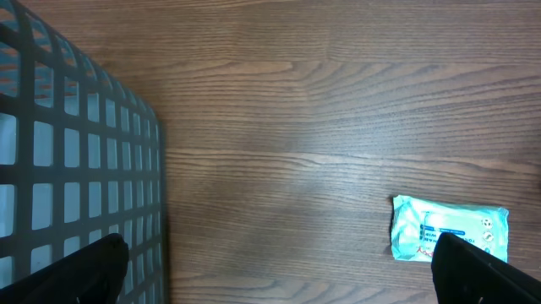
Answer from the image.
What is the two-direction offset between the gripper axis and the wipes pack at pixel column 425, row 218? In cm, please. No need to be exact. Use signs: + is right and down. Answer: (18, 13)
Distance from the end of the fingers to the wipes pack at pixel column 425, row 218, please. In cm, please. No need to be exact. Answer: 28
